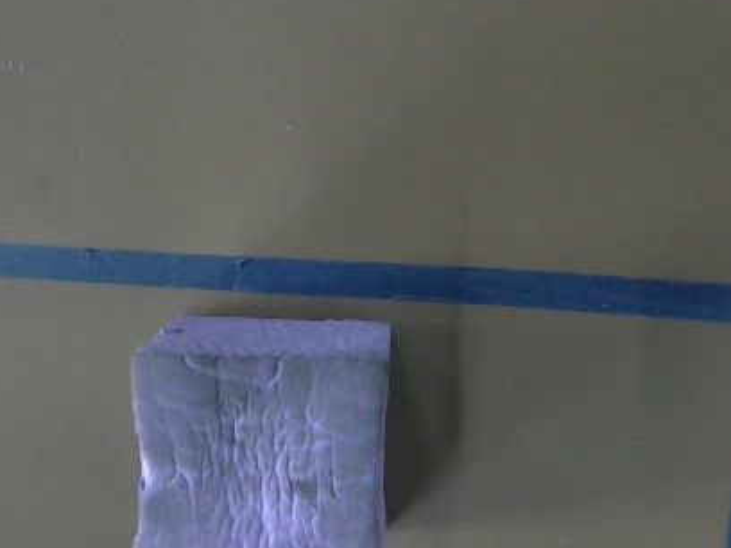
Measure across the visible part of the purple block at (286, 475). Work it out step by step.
Physical size: about 5.0 cm
Edge pixels: (141, 472), (383, 478)
Size in pixels = sqrt((383 - 141)^2 + (478 - 472)^2) = 242 px
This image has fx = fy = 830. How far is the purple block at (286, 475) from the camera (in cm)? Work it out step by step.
Distance from the camera = focal length * physical size / size in pixels = 830 * 5.0 / 242 = 17.1 cm
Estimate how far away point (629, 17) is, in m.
0.202
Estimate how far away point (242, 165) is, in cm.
22.1
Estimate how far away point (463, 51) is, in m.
0.209
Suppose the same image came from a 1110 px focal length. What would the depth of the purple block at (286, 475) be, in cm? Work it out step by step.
Distance from the camera = focal length * physical size / size in pixels = 1110 * 5.0 / 242 = 22.9 cm
